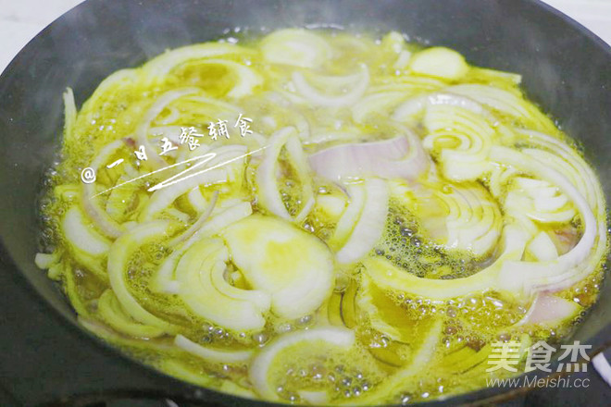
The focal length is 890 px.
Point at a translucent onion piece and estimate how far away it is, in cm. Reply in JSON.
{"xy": [563, 262], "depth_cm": 36.8}
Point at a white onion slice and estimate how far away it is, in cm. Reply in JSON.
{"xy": [373, 159], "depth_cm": 40.7}
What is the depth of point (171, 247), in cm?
36.6
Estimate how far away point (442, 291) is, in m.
0.357
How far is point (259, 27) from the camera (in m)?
0.473
